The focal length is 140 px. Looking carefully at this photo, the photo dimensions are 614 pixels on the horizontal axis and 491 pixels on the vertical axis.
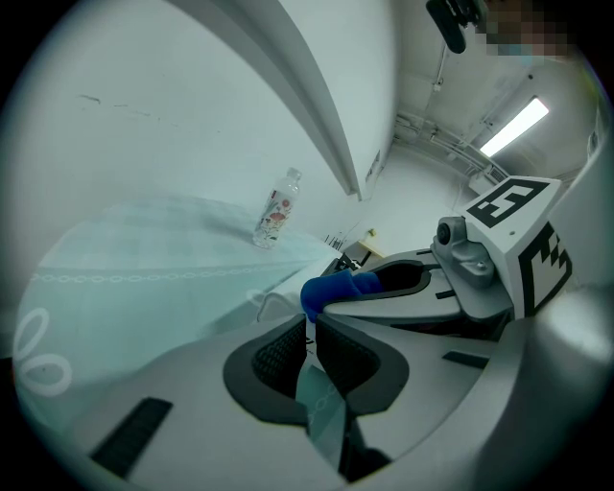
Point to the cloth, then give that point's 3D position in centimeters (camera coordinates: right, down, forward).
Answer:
(336,288), at (2.4, 3.7, 11.8)

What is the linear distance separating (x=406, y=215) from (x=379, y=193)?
69.6 centimetres

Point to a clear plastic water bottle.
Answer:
[275, 208]

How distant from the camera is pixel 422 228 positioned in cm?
239.7

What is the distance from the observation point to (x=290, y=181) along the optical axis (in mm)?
365

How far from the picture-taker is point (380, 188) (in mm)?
2678

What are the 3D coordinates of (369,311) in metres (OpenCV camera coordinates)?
(0.042, 0.045, 0.089)

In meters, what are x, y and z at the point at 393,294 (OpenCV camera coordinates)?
(0.062, 0.036, 0.092)

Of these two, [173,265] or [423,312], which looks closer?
[423,312]

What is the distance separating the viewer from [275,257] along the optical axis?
1.297ft

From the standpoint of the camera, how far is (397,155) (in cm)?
248.0

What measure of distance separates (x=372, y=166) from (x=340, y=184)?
2.915 ft

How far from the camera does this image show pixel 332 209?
2010mm

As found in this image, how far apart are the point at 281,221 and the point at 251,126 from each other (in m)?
0.491

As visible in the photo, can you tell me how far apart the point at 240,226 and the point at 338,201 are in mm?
1815

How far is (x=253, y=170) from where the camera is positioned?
2.151ft

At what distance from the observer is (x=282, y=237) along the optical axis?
1.892 ft

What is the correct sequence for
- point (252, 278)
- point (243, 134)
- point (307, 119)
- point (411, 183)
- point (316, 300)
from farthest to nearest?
point (411, 183) > point (307, 119) > point (243, 134) > point (252, 278) > point (316, 300)

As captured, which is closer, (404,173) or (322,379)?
(322,379)
